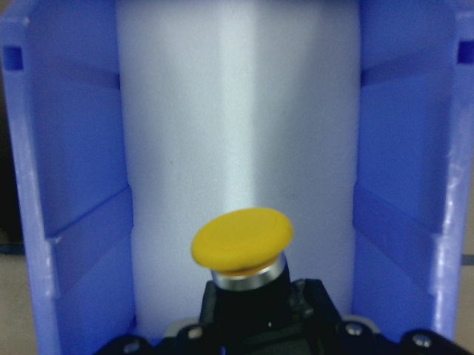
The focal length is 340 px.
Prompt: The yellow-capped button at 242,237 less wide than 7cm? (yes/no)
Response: yes

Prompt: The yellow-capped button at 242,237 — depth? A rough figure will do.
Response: roughly 13cm

